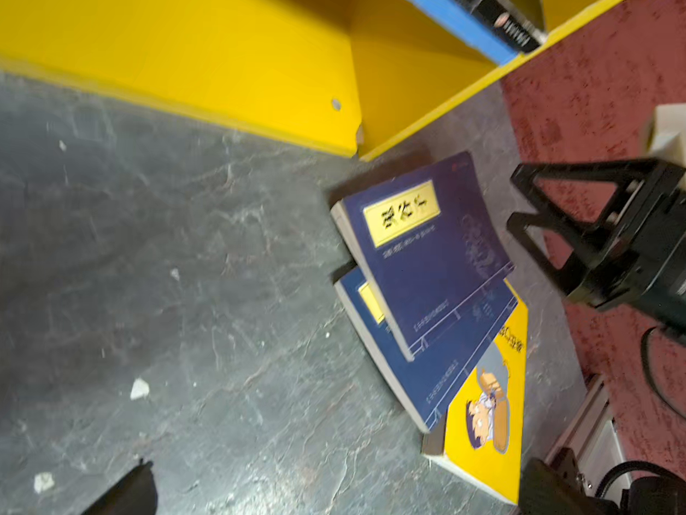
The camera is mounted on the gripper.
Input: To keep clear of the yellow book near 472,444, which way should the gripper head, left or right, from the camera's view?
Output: left
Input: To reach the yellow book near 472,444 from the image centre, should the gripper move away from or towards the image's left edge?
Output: away from
